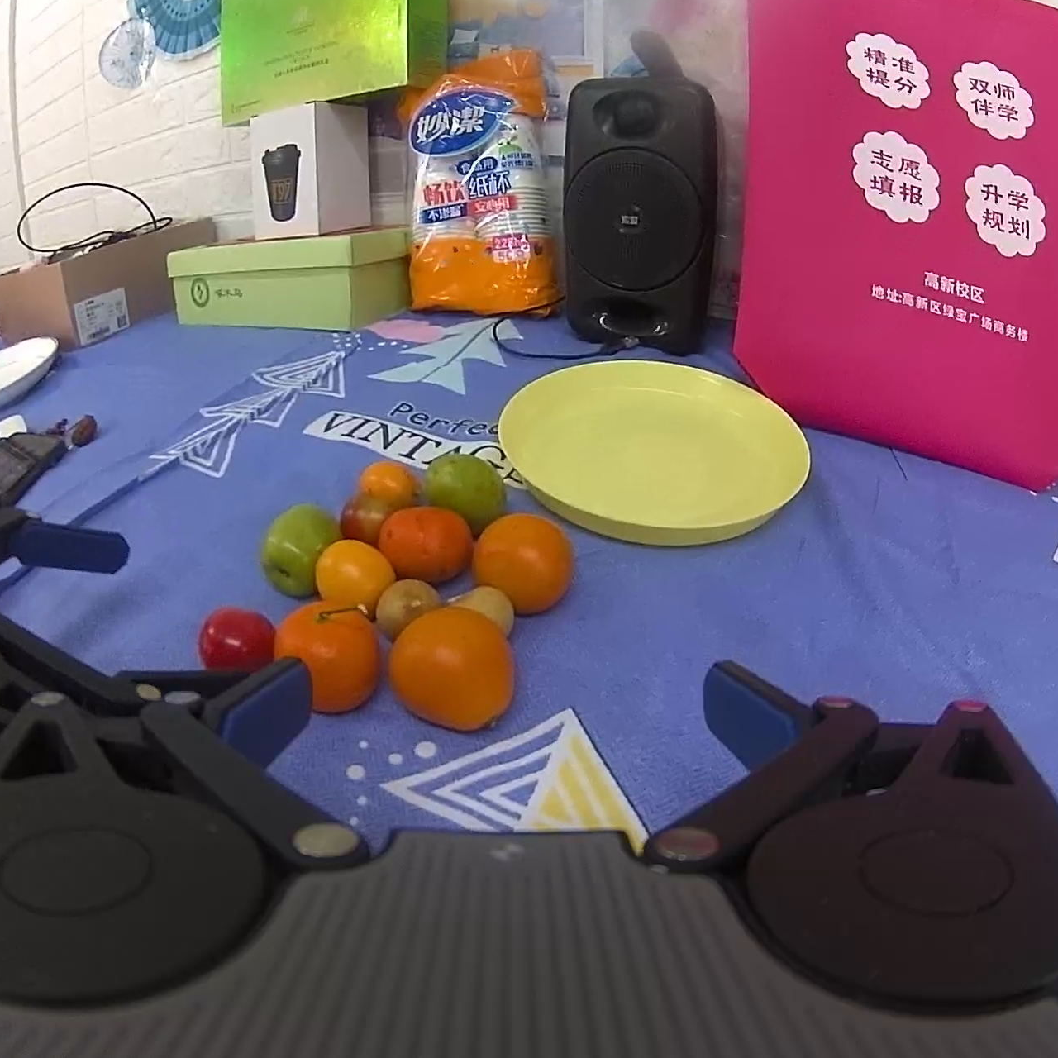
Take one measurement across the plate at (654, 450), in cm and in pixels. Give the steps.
Real span: about 18.2 cm
Edge pixels: (497, 430), (808, 476)
Span in the image = sqrt((808 - 497)^2 + (476 - 430)^2) = 314 px
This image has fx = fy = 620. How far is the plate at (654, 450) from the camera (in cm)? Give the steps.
Depth = focal length * real span / span in the image = 620 * 18.2 / 314 = 35.9 cm
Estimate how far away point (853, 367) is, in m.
0.348
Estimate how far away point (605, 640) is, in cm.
24.0
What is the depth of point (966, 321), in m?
0.313
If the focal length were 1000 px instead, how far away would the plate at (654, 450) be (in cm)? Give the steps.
Depth = focal length * real span / span in the image = 1000 * 18.2 / 314 = 58.0 cm
